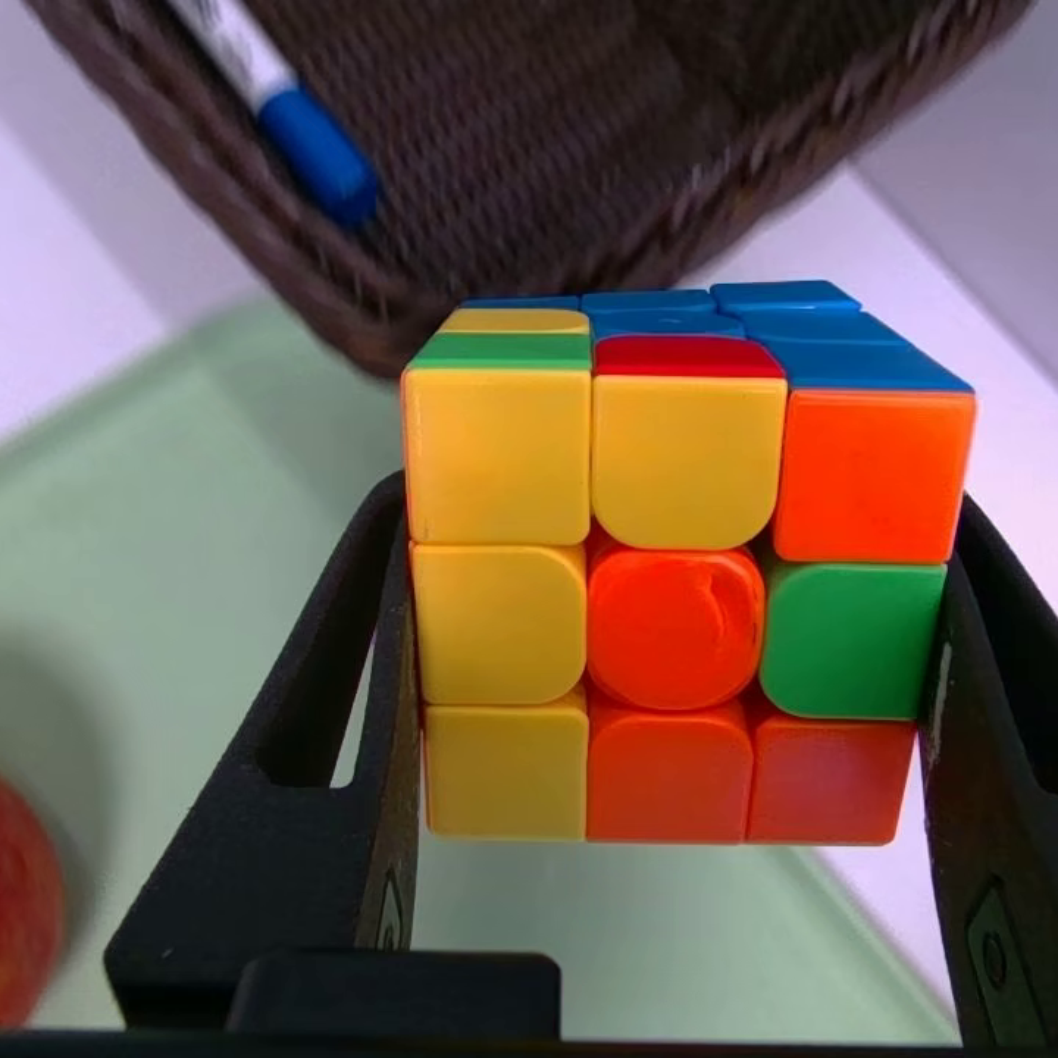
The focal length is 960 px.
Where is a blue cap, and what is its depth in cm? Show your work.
Position in the image: (319, 152)
Opposite edges: (276, 94), (366, 218)
Apparent size = √((366 - 276)² + (218 - 94)²) = 153 px
Real size ≈ 4.0 cm
Depth = focal length × real size / apparent size = 960 × 4.0 / 153 = 25.1 cm
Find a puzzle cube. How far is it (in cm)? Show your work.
Position in the image: (685, 387)
Opposite edges: (591, 439), (779, 445)
Apparent size = √((779 - 591)² + (445 - 439)²) = 188 px
Real size ≈ 2.0 cm
Depth = focal length × real size / apparent size = 960 × 2.0 / 188 = 10.2 cm
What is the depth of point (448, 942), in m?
0.233
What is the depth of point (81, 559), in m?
0.248
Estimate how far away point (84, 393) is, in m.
0.263
